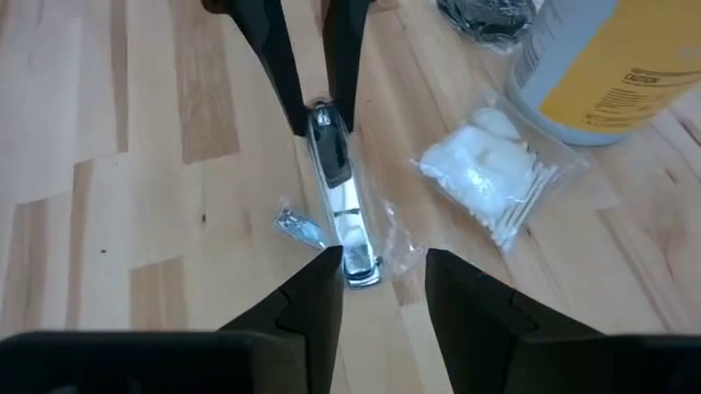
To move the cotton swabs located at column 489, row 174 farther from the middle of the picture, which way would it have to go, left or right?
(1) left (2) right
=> 2
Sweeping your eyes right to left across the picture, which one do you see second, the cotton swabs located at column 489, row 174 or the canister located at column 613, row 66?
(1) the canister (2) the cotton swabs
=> 2
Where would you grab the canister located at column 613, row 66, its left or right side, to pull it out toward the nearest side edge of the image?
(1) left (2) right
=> 2
